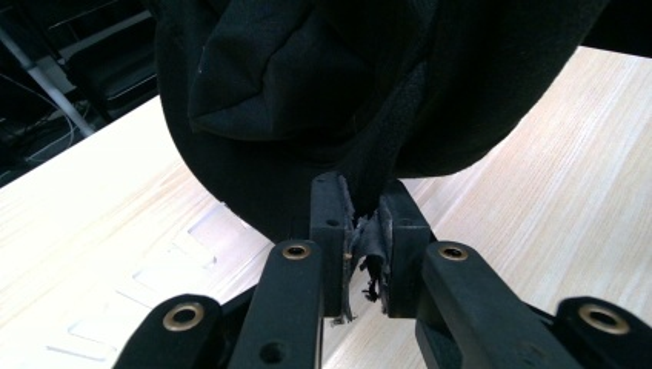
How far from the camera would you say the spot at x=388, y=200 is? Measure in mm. Approximately 93 millimetres.
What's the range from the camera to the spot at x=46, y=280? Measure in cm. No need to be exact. Its depth is about 28 centimetres.
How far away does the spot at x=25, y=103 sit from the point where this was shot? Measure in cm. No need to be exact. About 154 centimetres.
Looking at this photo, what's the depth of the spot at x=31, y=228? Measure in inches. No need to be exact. Depth: 13 inches.
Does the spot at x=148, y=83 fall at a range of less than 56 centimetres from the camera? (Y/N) N
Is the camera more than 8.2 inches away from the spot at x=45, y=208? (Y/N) Y
